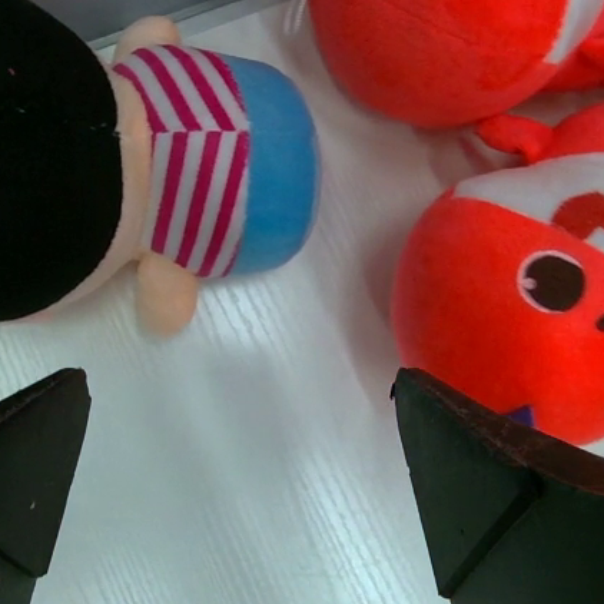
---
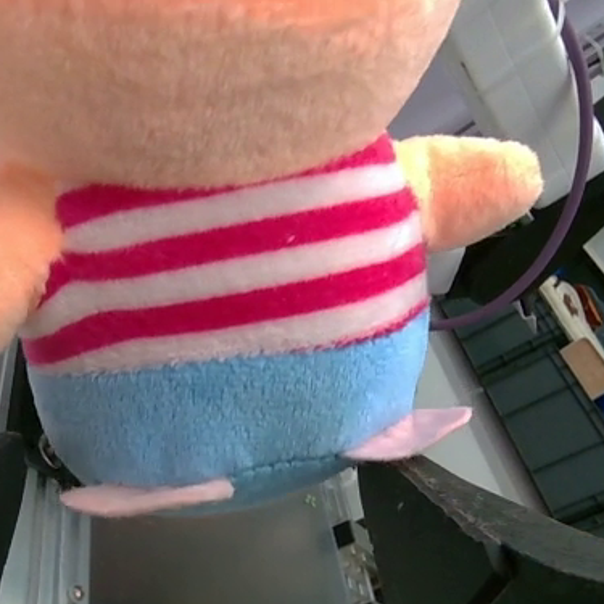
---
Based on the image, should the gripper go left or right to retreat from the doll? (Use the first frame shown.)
right
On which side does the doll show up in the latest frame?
left
